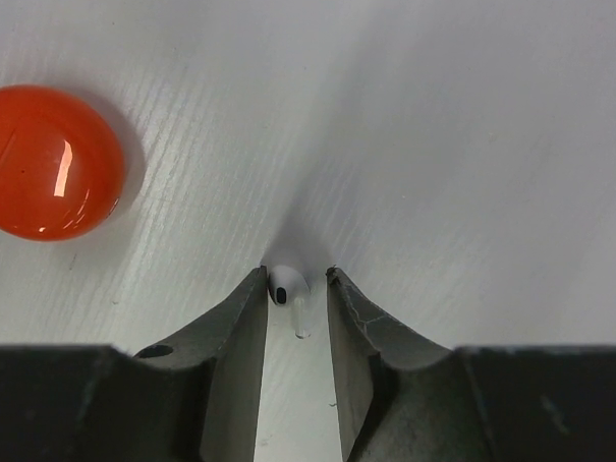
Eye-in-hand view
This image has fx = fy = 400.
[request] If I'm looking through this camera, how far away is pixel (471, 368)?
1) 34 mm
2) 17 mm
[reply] 1) 34 mm
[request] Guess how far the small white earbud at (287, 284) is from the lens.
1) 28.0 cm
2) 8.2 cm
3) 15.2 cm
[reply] 3) 15.2 cm
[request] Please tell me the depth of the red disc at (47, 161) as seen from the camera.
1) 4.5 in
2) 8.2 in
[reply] 1) 4.5 in
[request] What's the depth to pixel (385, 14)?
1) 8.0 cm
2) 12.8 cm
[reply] 2) 12.8 cm
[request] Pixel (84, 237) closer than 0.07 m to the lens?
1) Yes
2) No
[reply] 2) No
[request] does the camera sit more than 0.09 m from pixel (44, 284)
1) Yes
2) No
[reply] 1) Yes
